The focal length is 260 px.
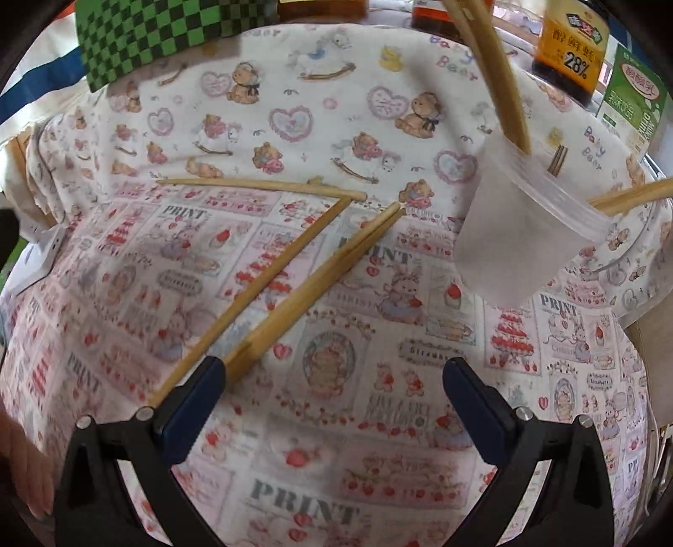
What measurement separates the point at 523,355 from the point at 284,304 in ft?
0.539

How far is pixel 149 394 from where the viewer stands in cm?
11.3

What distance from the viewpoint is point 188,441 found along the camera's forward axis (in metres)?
0.065

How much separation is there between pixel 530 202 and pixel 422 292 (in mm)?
91

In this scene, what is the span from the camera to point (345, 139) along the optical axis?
0.173 m

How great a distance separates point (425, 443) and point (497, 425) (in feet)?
0.206

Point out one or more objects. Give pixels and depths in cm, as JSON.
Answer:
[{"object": "plastic cup", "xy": [517, 236], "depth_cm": 11.2}, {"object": "bench", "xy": [379, 421], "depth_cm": 11.7}]

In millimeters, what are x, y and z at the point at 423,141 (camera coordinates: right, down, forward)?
(65, -104, 159)

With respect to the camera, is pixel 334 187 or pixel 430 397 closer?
pixel 430 397

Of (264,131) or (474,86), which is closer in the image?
(474,86)

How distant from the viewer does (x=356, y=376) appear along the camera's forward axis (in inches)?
5.15

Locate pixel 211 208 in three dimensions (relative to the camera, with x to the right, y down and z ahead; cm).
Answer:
(-10.9, -6.8, 20.3)

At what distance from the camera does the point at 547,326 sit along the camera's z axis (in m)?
0.150

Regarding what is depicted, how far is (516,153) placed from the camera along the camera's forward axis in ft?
0.300

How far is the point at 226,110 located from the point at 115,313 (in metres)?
0.180

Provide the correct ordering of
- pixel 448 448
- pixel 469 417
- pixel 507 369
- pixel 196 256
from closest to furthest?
pixel 469 417
pixel 448 448
pixel 507 369
pixel 196 256

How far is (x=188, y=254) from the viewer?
173 mm

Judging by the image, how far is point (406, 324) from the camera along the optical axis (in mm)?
149
